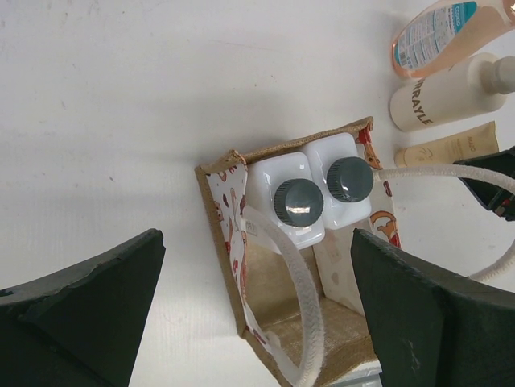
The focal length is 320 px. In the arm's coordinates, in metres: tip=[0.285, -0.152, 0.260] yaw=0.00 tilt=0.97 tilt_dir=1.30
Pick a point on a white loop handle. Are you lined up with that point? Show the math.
White loop handle: pixel (302, 375)
Where the gripper would land, going straight down: (186, 220)
Error right in the picture ≈ 0.027 m
Error up in the picture ≈ -0.073 m
Picture right, in the arm's axes = (cos(yaw), sin(yaw)) = (cos(0.00), sin(0.00)) = (1.000, 0.000)
Picture up, in the arm's axes = (-sin(yaw), cos(yaw)) = (0.000, 1.000)
Move = error right · picture right + error up · picture up = 0.027 · (1.000, 0.000) + (-0.073) · (0.000, 1.000) = (0.027, -0.073) m
New position = tip + move = (0.285, -0.152) + (0.027, -0.073) = (0.312, -0.225) m
Length of the move = √(0.027² + (-0.073)²) = 0.078 m
Lined up (within 0.02 m)? 0.078 ≥ 0.02, so no
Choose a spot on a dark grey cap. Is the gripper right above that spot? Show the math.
Dark grey cap: pixel (298, 197)
Where the gripper would land, going straight down: (186, 220)
Error right in the picture ≈ 0.052 m
Error up in the picture ≈ 0.021 m
Picture right, in the arm's axes = (cos(yaw), sin(yaw)) = (cos(0.00), sin(0.00)) = (1.000, 0.000)
Picture up, in the arm's axes = (-sin(yaw), cos(yaw)) = (0.000, 1.000)
Move = error right · picture right + error up · picture up = 0.052 · (1.000, 0.000) + 0.021 · (0.000, 1.000) = (0.052, 0.021) m
New position = tip + move = (0.285, -0.152) + (0.052, 0.021) = (0.337, -0.131) m
Length of the move = √(0.052² + 0.021²) = 0.056 m
Lined up (within 0.02 m)? 0.056 ≥ 0.02, so no
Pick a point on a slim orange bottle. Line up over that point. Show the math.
Slim orange bottle: pixel (451, 30)
Where the gripper would land, going straight down: (186, 220)
Error right in the picture ≈ 0.297 m
Error up in the picture ≈ 0.233 m
Picture right, in the arm's axes = (cos(yaw), sin(yaw)) = (cos(0.00), sin(0.00)) = (1.000, 0.000)
Picture up, in the arm's axes = (-sin(yaw), cos(yaw)) = (0.000, 1.000)
Move = error right · picture right + error up · picture up = 0.297 · (1.000, 0.000) + 0.233 · (0.000, 1.000) = (0.297, 0.233) m
New position = tip + move = (0.285, -0.152) + (0.297, 0.233) = (0.582, 0.081) m
Length of the move = √(0.297² + 0.233²) = 0.377 m
Lined up before moving (within 0.02 m)? 0.377 ≥ 0.02, so no
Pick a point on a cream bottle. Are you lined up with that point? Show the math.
Cream bottle: pixel (471, 89)
Where the gripper would land, going straight down: (186, 220)
Error right in the picture ≈ 0.294 m
Error up in the picture ≈ 0.151 m
Picture right, in the arm's axes = (cos(yaw), sin(yaw)) = (cos(0.00), sin(0.00)) = (1.000, 0.000)
Picture up, in the arm's axes = (-sin(yaw), cos(yaw)) = (0.000, 1.000)
Move = error right · picture right + error up · picture up = 0.294 · (1.000, 0.000) + 0.151 · (0.000, 1.000) = (0.294, 0.151) m
New position = tip + move = (0.285, -0.152) + (0.294, 0.151) = (0.579, -0.001) m
Length of the move = √(0.294² + 0.151²) = 0.331 m
Lined up (within 0.02 m)? 0.331 ≥ 0.02, so no
